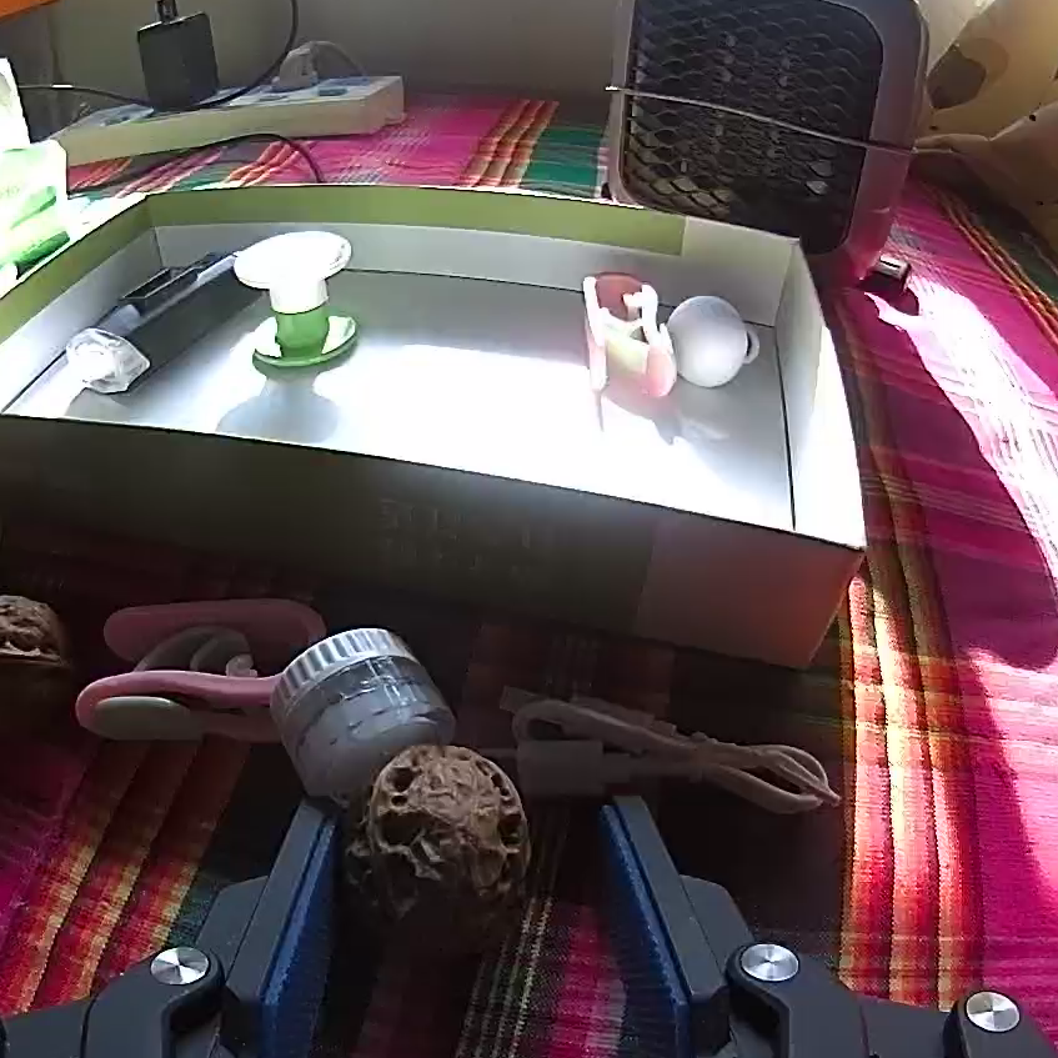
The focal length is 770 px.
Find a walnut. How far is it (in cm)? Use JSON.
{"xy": [439, 843], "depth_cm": 9.8}
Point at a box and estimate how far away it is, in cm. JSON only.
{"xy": [341, 494], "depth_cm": 13.9}
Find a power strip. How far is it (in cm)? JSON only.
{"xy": [355, 105], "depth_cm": 38.0}
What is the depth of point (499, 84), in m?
0.495
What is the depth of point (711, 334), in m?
0.190
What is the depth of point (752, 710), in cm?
14.1
